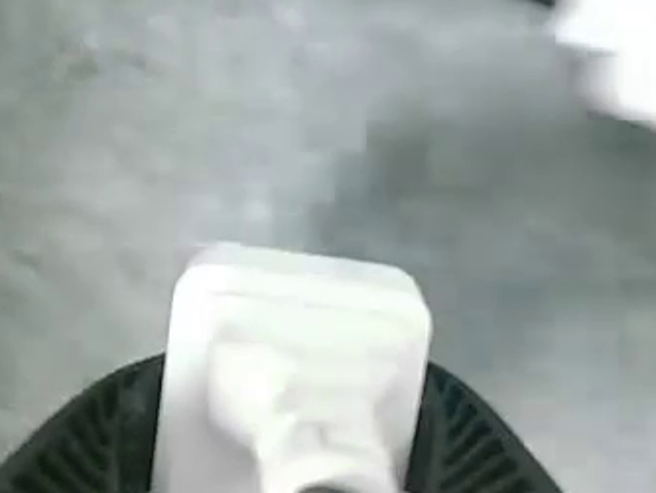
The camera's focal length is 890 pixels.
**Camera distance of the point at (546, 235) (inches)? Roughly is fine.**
around 6 in

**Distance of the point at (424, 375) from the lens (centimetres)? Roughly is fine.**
around 12 cm

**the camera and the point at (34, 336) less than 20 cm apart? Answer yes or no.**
yes

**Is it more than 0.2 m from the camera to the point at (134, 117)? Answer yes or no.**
no

